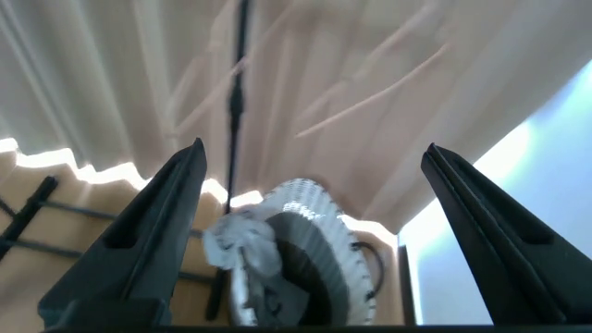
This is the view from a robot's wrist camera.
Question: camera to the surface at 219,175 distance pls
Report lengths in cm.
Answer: Depth: 121.0 centimeters.

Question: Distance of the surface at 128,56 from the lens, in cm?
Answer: 77.3 centimeters, roughly.

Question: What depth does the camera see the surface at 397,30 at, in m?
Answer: 0.728 meters or so.

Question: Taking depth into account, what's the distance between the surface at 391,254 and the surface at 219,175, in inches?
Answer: Close to 31.6 inches.

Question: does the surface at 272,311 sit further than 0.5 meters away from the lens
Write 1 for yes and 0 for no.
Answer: 1

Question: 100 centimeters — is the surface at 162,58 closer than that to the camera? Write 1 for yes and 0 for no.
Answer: 1

